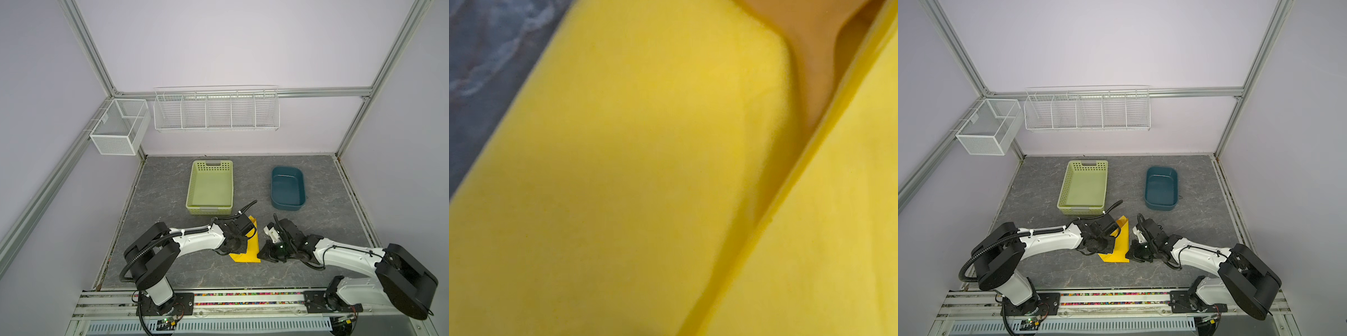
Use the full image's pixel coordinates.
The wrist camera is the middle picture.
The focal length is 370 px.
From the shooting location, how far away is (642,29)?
0.078 meters

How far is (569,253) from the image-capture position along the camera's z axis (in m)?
0.082

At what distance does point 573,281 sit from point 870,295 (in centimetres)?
7.4

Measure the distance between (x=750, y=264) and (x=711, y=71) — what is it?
0.042 meters

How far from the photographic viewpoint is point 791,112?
3.22 inches

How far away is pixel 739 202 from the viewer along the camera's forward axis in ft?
0.274

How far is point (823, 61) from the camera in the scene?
0.259ft

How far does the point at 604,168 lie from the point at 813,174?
0.047 m

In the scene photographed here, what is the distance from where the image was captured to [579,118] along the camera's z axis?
0.258 feet

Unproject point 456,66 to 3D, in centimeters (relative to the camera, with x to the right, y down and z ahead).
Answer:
(-4.2, -1.8, 7.7)

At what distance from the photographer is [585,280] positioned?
83 millimetres

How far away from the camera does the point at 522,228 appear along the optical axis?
80 mm

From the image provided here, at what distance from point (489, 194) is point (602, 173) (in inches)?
0.92

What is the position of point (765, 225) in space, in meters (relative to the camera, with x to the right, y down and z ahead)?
(0.022, 0.013, 0.085)
